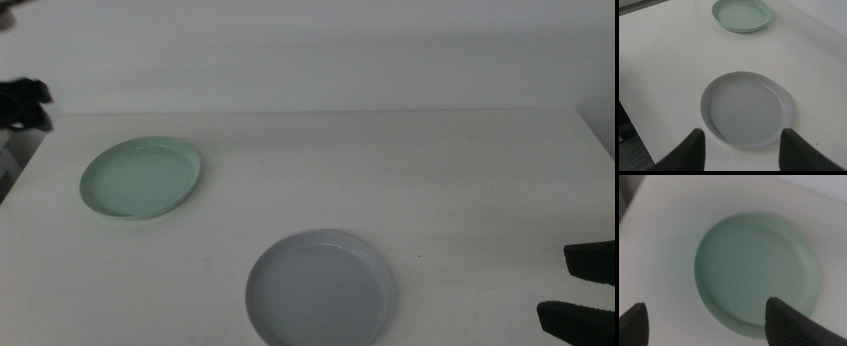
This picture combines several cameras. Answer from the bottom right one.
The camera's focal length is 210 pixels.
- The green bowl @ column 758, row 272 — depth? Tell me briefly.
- Roughly 13.1in.
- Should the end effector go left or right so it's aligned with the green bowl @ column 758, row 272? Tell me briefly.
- From what I can see, right.
